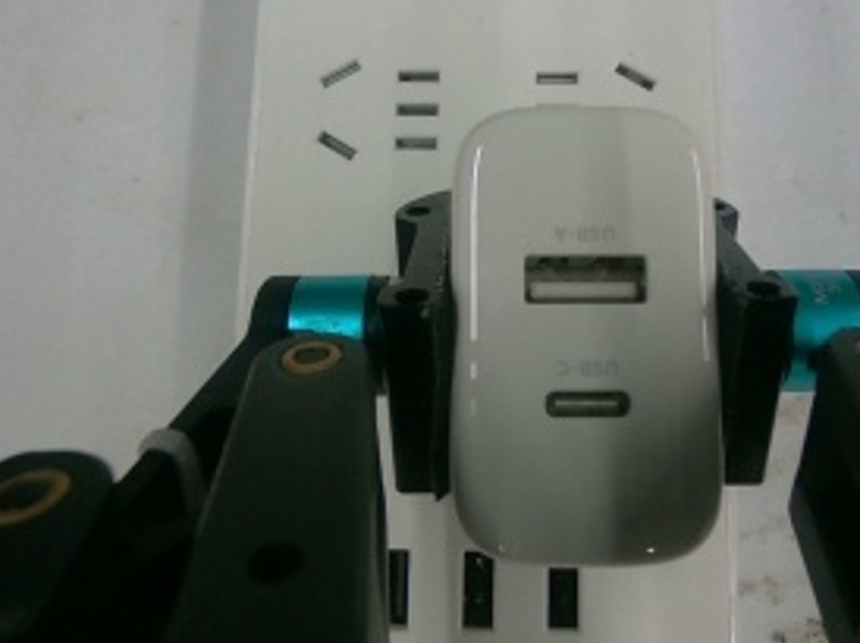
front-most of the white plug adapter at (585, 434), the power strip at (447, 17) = the white plug adapter
